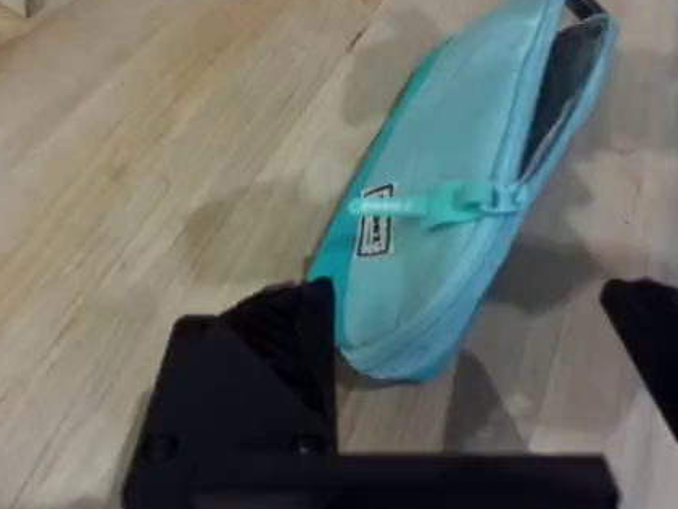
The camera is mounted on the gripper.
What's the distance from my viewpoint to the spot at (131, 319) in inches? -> 9.9
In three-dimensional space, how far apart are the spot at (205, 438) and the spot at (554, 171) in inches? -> 12.7
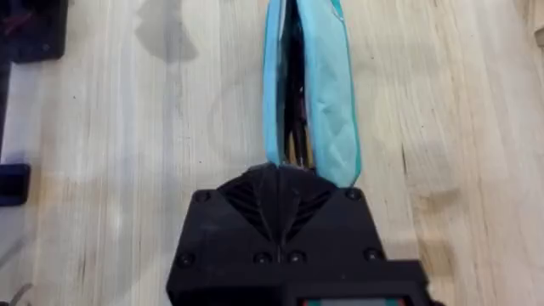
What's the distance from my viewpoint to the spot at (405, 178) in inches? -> 11.8
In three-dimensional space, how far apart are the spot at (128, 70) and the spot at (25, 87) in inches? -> 5.2
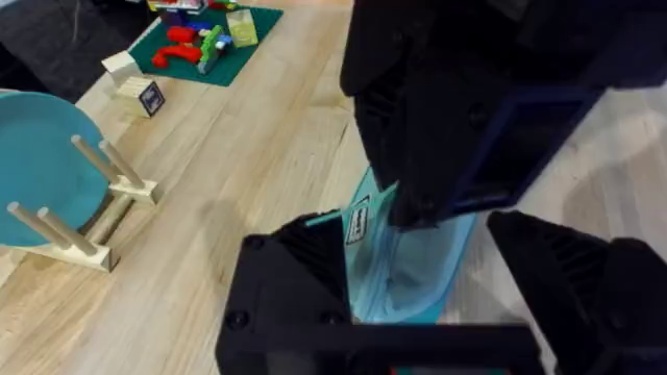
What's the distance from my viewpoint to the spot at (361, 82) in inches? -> 6.0
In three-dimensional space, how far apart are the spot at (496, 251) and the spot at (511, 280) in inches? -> 0.9
